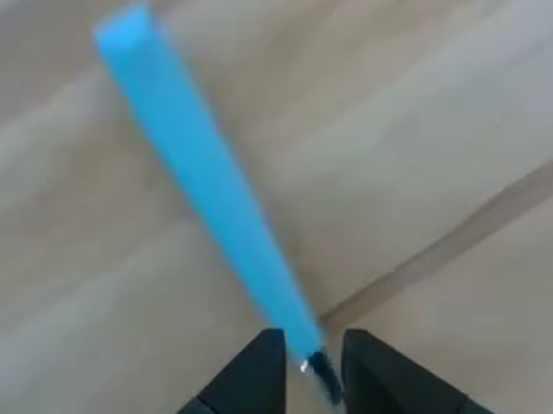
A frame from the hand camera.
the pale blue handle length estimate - 0.096 metres
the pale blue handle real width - 0.014 metres
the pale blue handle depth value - 0.130 metres
